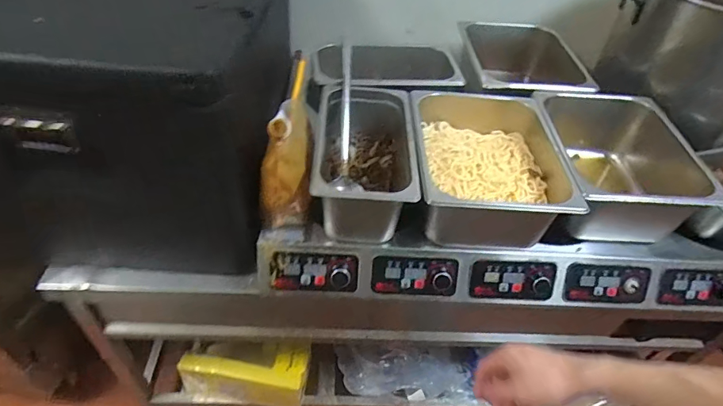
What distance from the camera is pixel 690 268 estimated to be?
844mm

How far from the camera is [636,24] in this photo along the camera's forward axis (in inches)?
39.70

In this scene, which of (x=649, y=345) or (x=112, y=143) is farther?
(x=649, y=345)

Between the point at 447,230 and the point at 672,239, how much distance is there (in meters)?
0.43

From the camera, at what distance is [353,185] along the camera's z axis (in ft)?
2.90

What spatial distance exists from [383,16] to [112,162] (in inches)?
33.19

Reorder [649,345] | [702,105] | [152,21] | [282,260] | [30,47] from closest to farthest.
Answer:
1. [30,47]
2. [152,21]
3. [282,260]
4. [702,105]
5. [649,345]

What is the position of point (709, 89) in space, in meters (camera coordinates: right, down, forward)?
(0.763, -0.250, 0.990)

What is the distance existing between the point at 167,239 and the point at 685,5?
43.18 inches

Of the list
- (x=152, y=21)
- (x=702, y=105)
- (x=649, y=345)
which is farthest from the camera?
(x=649, y=345)

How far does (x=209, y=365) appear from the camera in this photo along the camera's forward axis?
1.23 metres

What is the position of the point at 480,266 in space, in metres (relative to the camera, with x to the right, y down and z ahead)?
(0.217, 0.115, 0.824)

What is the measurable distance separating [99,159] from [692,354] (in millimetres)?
1375

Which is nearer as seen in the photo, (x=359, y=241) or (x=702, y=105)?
(x=359, y=241)

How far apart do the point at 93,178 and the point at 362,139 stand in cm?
50.7

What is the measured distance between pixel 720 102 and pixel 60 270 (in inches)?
56.35

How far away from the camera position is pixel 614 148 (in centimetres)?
106.1

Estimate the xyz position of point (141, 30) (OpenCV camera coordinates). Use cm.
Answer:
(-32.9, -25.8, 67.4)

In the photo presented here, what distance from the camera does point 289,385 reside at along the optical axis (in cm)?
122.2

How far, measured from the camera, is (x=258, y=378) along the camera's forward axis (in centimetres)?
122.5

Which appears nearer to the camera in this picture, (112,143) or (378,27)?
(112,143)

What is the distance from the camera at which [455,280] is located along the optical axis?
0.81 metres

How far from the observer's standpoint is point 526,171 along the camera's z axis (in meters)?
0.86
